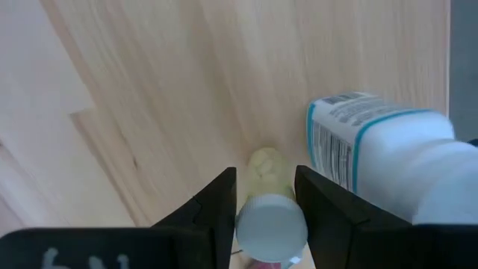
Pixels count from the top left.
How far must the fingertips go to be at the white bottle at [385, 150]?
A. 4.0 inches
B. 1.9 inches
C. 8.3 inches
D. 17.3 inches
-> B
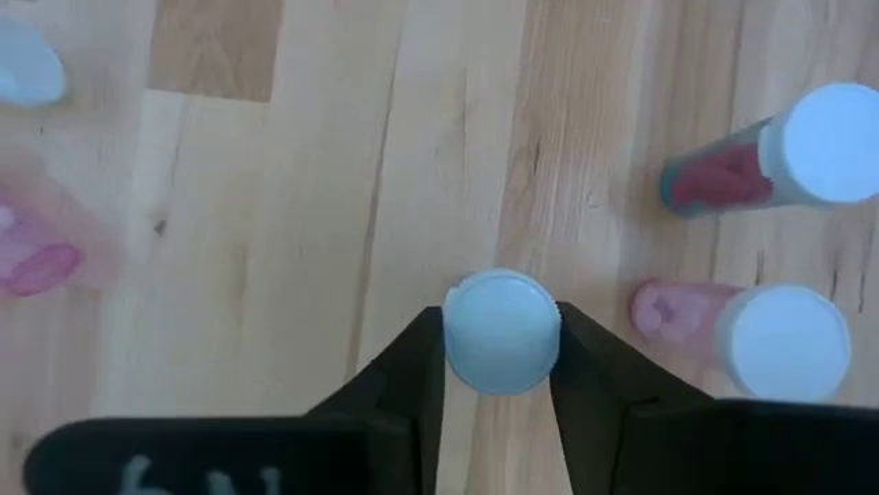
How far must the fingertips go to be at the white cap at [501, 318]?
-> 0.7 inches
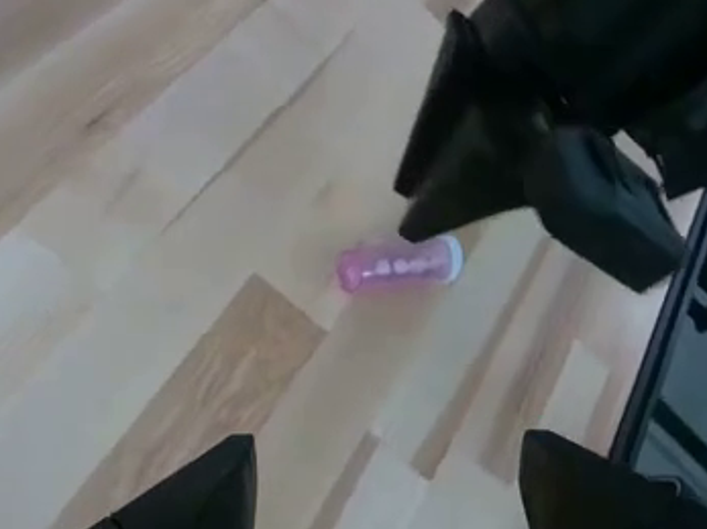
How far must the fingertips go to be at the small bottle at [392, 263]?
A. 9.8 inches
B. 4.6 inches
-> A
